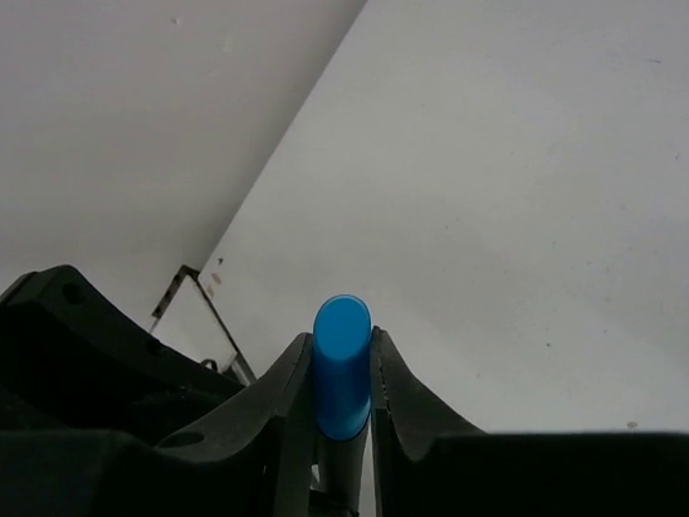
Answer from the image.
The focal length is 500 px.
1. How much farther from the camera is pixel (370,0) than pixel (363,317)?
Close to 49.4 cm.
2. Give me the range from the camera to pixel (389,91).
It's 54.0 cm away.
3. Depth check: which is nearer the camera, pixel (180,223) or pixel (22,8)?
Pixel (22,8) is closest.
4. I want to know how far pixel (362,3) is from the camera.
Roughly 66.9 cm from the viewpoint.
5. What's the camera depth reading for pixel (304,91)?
Looks like 68.6 cm.
